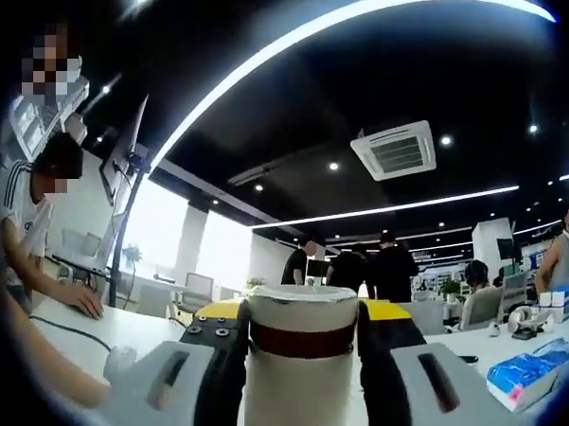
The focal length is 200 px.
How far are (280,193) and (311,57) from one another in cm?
296.1

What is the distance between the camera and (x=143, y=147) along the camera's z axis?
3.004m

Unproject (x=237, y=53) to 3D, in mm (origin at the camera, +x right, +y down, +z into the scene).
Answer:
(-531, -1630, 1527)

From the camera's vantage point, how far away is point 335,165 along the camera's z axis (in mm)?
3033

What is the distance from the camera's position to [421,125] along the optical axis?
1.595 meters

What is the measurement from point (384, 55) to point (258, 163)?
2.592 metres

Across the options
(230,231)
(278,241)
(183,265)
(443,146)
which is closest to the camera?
(443,146)

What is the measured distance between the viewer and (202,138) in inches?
115.30

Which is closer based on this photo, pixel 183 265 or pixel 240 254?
pixel 183 265

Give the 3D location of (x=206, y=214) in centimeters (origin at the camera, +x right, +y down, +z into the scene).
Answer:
(-199.5, 3.9, 485.7)

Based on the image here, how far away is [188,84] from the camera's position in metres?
1.889

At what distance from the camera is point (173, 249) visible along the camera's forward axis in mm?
3936

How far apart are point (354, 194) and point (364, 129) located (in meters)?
1.755

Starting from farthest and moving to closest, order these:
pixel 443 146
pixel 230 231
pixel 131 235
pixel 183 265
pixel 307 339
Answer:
1. pixel 230 231
2. pixel 183 265
3. pixel 131 235
4. pixel 443 146
5. pixel 307 339

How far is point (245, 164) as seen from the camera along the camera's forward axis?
3.442m

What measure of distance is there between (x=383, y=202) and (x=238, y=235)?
3850 mm

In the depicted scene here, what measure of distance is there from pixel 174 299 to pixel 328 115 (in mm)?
2993

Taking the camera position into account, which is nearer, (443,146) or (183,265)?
(443,146)

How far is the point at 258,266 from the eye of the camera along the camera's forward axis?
570.3cm

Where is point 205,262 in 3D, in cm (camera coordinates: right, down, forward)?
(-193.1, 120.6, 450.7)

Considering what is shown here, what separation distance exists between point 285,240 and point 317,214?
213.8cm

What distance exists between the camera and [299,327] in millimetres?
81

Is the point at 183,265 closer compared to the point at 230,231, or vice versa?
the point at 183,265
